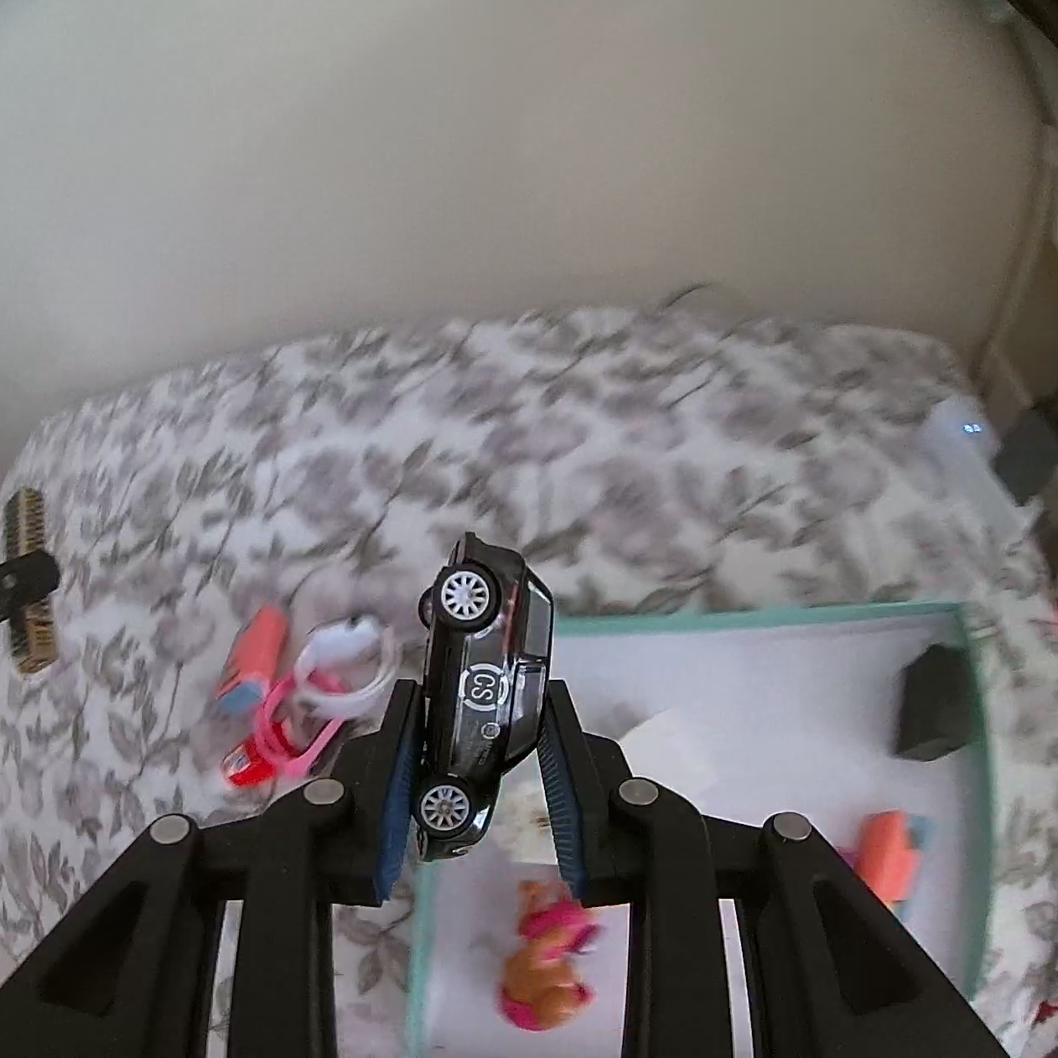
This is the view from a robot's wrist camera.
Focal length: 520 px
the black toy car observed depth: 11 centimetres
